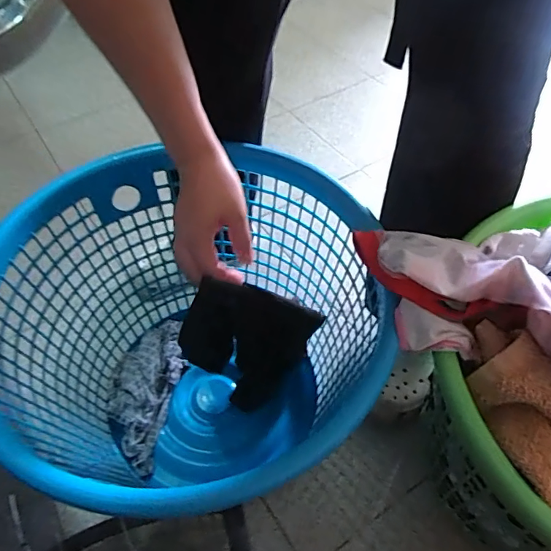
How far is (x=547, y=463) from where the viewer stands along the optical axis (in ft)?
1.12

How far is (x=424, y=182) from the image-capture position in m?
0.52

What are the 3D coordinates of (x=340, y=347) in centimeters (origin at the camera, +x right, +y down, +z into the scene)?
(8.9, 9.8, 60.8)

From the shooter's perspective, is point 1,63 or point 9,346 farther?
point 1,63

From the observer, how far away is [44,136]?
1.22 m

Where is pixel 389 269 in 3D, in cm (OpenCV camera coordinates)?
(10.9, -0.5, 43.0)

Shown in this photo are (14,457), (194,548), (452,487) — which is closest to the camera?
(14,457)

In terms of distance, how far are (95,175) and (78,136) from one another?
29.00 inches

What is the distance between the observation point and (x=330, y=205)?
56.0 centimetres

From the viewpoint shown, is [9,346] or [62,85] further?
[62,85]

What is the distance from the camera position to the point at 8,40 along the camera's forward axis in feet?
2.56

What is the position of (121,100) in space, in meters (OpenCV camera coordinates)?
(-0.418, -0.473, 1.239)

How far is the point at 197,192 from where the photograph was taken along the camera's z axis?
0.45 metres

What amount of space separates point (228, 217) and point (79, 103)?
1.02 m

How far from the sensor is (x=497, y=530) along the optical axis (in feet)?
1.49

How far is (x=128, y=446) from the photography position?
0.65 m

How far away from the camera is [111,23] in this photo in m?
0.39

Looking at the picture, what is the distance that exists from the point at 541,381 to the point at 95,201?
54.8cm

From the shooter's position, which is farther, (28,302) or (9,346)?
(28,302)

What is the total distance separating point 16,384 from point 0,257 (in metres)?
0.14

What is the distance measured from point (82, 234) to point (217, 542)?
45.0 cm

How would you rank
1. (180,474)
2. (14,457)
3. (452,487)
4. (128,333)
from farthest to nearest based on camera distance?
(128,333) > (180,474) > (452,487) > (14,457)

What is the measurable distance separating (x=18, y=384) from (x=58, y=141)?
3.054ft
